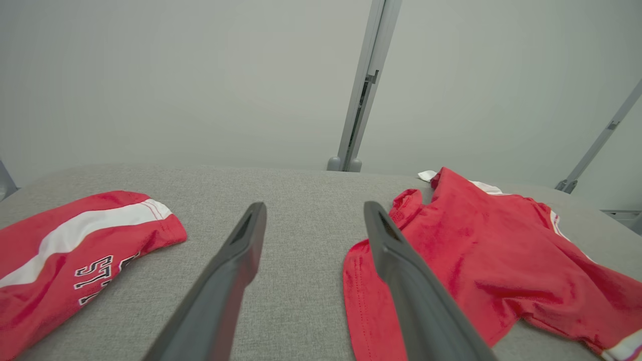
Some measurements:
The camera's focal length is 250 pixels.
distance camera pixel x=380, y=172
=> ~851 mm
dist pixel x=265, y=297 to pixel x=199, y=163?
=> ~624 mm
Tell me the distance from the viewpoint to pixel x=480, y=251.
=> ~291 mm
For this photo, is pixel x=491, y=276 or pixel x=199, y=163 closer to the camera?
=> pixel x=491, y=276
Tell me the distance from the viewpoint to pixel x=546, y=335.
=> ~222 mm
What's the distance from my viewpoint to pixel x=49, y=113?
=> ~576 mm
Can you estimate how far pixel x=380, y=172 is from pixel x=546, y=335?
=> ~661 mm
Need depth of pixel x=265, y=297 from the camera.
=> ~211 mm
